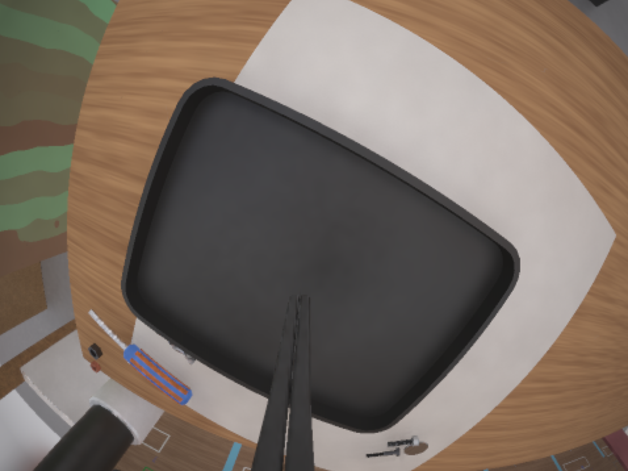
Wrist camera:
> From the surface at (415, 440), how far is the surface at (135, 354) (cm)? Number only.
26.1
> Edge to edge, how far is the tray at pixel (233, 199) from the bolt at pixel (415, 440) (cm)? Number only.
3.8
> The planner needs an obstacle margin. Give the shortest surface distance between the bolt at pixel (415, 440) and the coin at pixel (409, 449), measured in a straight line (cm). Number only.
0.6
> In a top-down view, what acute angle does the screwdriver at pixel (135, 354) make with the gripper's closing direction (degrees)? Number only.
36
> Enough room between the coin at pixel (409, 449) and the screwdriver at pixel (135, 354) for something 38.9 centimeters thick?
No
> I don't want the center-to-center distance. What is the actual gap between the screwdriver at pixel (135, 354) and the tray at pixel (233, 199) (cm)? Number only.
4.8
